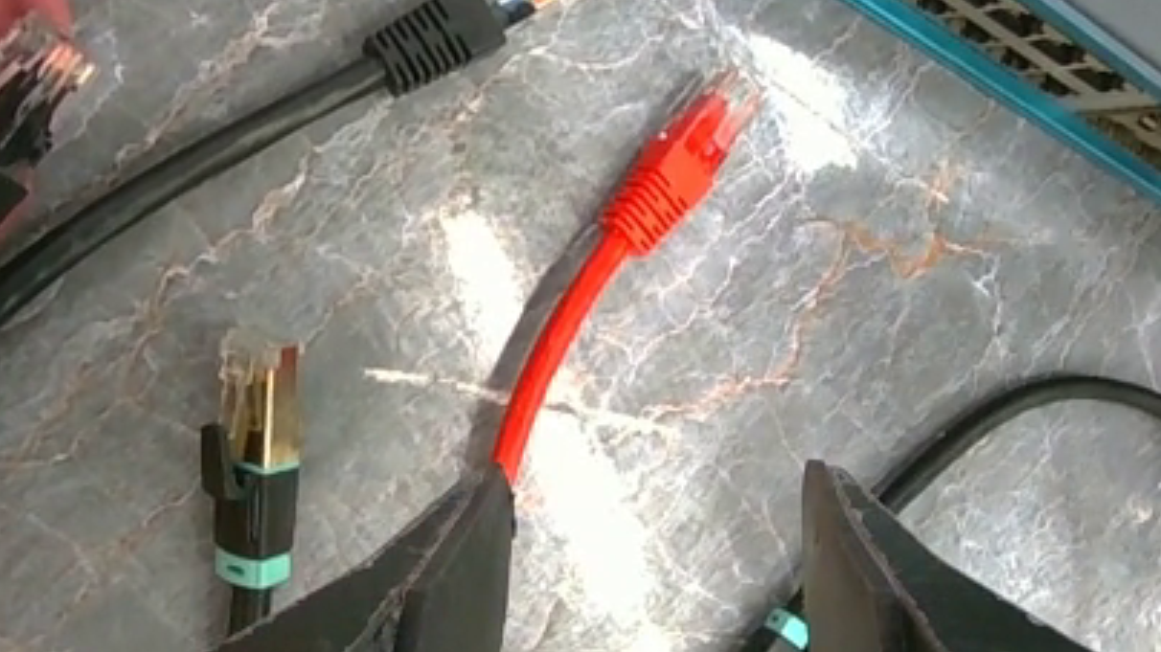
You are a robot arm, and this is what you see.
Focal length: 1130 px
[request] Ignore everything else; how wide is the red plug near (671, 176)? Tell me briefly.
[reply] The red plug near (671, 176): about 1.5 cm.
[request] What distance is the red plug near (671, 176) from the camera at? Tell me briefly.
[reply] Somewhere near 22.1 cm.
